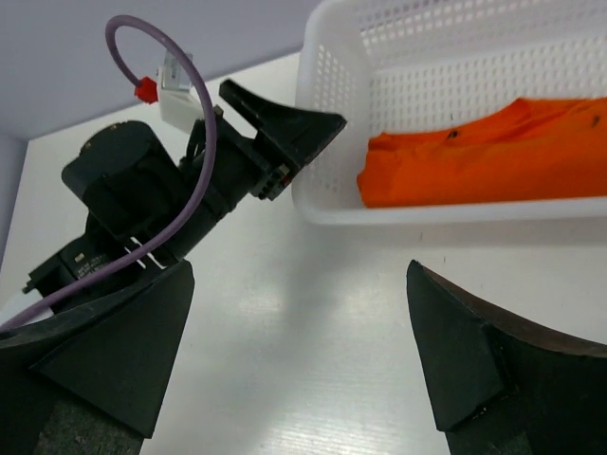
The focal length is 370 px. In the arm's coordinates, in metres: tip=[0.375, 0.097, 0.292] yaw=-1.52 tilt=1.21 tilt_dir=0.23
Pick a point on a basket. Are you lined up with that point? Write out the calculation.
Basket: pixel (327, 203)
Going straight down, the gripper lands at: (422, 313)
Offset right in the picture: about -0.075 m
Offset up in the picture: about 0.110 m
Picture right, in the arm's axes = (cos(yaw), sin(yaw)) = (cos(-1.52), sin(-1.52)) = (0.051, -0.999)
Picture up, in the arm's axes = (-sin(yaw), cos(yaw)) = (0.999, 0.051)
Move = offset right * picture right + offset up * picture up = -0.075 * (0.051, -0.999) + 0.110 * (0.999, 0.051) = (0.106, 0.081) m
Target = tip + move = (0.375, 0.097) + (0.106, 0.081) = (0.481, 0.178) m
Length of the move = sqrt(0.106^2 + 0.081^2) = 0.133 m
Lined up (within 0.02 m)? 0.133 >= 0.02, so no
